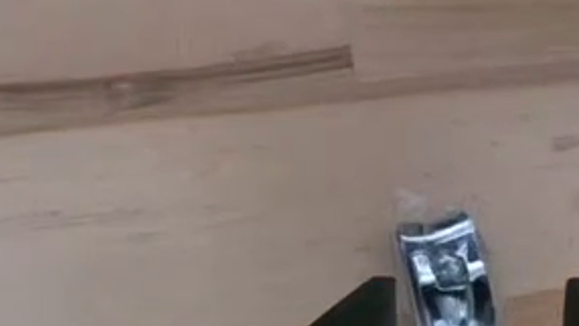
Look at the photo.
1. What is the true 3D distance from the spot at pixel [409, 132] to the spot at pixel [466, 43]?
0.9 inches.
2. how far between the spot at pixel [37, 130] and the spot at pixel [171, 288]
1.5 inches.
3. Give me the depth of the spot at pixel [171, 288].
5.1 inches.
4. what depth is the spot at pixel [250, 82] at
5.2 inches.
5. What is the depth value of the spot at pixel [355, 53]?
5.2 inches.
